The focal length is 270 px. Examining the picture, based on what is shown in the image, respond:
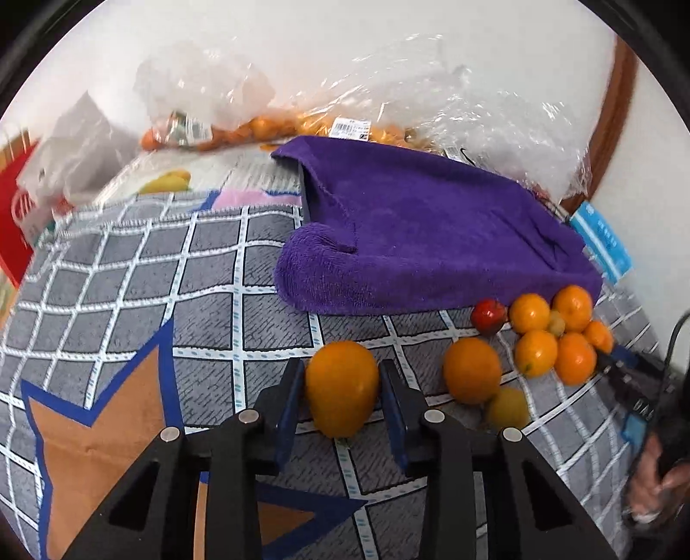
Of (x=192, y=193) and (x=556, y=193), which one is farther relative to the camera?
(x=556, y=193)

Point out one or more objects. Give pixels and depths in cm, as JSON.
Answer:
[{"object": "large orange", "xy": [342, 400], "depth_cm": 9.3}, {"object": "grey checked cloth", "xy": [128, 301], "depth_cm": 12.4}]

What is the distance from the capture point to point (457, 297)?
15.5 centimetres

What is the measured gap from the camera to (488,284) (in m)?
0.15

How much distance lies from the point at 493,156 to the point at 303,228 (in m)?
0.37

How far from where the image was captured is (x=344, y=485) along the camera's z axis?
0.09 metres

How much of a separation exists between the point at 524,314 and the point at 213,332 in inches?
7.68

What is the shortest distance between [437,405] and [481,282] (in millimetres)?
80

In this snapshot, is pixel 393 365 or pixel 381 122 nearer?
pixel 393 365

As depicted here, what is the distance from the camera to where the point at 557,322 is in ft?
0.52

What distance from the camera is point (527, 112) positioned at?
25.5 cm

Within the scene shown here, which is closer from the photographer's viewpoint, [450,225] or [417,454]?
[417,454]

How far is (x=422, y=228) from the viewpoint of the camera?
22.2cm

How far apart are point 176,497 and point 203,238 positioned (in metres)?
0.17

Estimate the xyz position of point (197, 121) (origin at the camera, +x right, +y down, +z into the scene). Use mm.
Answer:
(-178, -198, 246)

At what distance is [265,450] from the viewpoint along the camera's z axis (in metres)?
0.06

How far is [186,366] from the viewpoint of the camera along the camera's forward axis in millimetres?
106

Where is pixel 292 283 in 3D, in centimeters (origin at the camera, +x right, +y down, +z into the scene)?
(-2.7, 0.2, 13.4)
